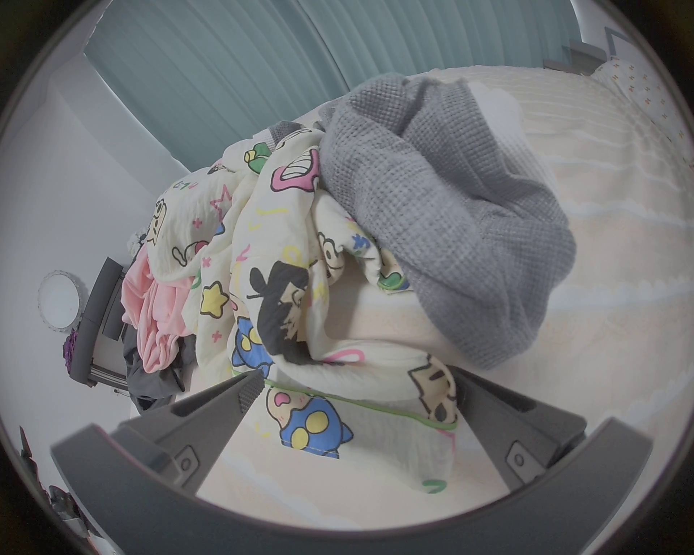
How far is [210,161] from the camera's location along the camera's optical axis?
130.2cm

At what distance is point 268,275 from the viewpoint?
0.238 feet

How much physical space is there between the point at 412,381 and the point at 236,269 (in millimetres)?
97

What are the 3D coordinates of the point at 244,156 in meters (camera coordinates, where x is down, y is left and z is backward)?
(-0.100, 0.084, -0.126)

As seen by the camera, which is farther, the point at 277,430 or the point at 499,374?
the point at 277,430

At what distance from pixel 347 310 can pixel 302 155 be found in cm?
10.4

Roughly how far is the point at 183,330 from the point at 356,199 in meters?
0.178

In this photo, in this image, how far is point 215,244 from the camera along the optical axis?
0.102 metres

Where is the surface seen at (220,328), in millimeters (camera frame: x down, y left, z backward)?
(32, 80, -103)

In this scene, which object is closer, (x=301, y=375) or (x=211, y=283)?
(x=301, y=375)

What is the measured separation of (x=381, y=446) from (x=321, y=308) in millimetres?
80

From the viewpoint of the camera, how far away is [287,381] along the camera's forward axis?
9.8cm

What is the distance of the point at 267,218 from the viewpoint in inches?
3.26

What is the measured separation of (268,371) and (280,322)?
52 millimetres

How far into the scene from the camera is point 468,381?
63 millimetres

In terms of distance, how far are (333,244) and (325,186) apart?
0.036 m

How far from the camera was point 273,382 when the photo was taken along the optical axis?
99 millimetres

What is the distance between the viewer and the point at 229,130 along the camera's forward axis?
107.5cm

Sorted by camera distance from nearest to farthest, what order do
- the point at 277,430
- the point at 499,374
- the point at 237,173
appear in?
the point at 499,374
the point at 277,430
the point at 237,173

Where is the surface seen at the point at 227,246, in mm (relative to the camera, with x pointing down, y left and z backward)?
(-19, 73, -102)

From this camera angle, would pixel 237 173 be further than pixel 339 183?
Yes

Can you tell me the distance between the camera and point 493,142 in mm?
62

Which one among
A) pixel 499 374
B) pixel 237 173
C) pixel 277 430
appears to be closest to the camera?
pixel 499 374
